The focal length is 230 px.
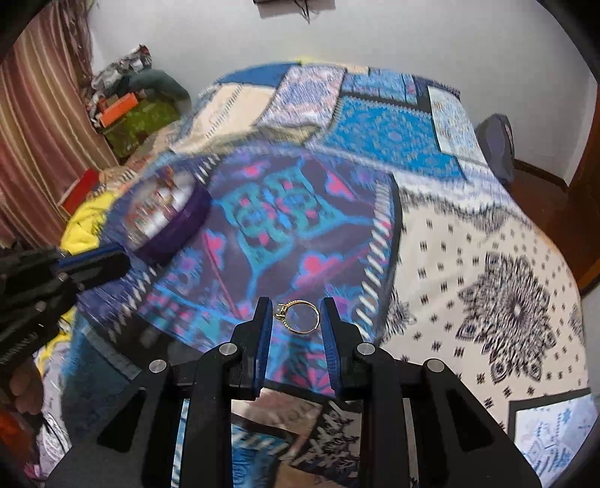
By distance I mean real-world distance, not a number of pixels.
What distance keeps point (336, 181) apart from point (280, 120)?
0.33 m

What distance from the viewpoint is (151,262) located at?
0.20 m

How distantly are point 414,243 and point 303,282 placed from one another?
0.305ft

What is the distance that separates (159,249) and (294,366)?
0.521 ft

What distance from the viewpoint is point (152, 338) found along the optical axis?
0.531ft

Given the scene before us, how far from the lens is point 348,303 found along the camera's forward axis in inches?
6.50

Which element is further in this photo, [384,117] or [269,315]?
[384,117]

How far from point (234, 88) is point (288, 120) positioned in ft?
0.78

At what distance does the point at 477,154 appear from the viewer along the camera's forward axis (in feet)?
1.12

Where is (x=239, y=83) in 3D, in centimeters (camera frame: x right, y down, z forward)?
(-14.9, -46.8, 52.6)

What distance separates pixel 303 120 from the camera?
44.3 centimetres

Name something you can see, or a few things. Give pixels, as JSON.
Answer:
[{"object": "gold ring", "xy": [301, 317]}]

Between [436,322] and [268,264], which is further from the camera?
[268,264]

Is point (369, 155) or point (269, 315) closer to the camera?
point (269, 315)

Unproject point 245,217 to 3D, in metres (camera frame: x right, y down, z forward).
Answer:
(-0.042, -0.028, 0.202)

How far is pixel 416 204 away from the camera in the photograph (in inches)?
7.54

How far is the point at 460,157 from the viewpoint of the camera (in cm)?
34.1

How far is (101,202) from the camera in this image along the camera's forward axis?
428 mm
